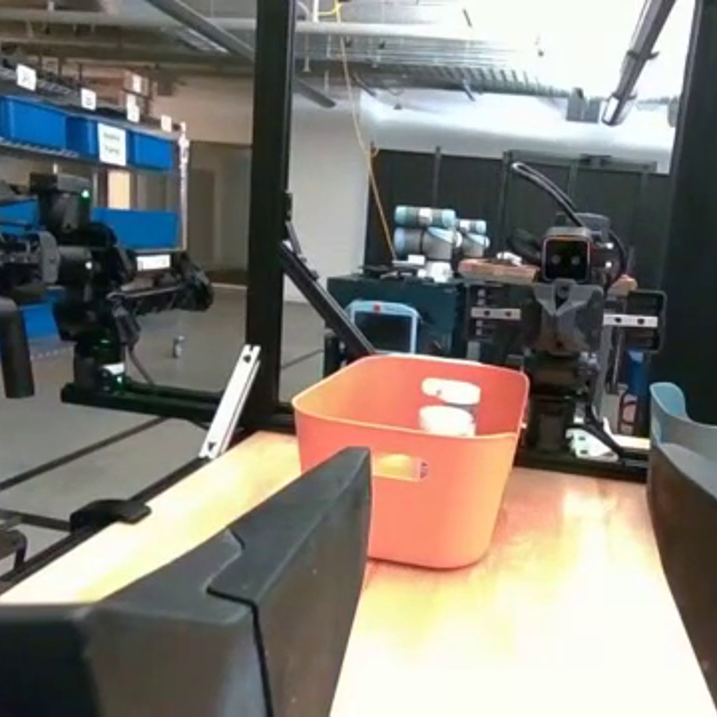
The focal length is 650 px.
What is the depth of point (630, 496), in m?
0.70
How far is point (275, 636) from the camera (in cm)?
6.4
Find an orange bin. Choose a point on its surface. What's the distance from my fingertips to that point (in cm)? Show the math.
Where the fingertips would meet: at (509, 471), depth ≈ 10.9 cm
Orange bin: at (441, 475), depth ≈ 48.1 cm
Forward = object depth - fingertip depth = 48.1 - 10.9 = 37.2 cm
Right of the fingertips ≈ -1.4 cm
Down from the fingertips ≈ 6.6 cm
Straight-line distance = √(forward² + right² + down²) = √(37.2² + (-1.4)² + 6.6²) = 37.8 cm
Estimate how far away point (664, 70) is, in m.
4.76
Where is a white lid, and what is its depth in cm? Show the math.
Position in the image: (455, 419)
Opposite edges: (419, 421), (473, 421)
Apparent span = 473 - 419 = 54 px
True span ≈ 4.6 cm
Distance = focal length · true span / apparent span = 650 · 4.6 / 54 = 55.4 cm
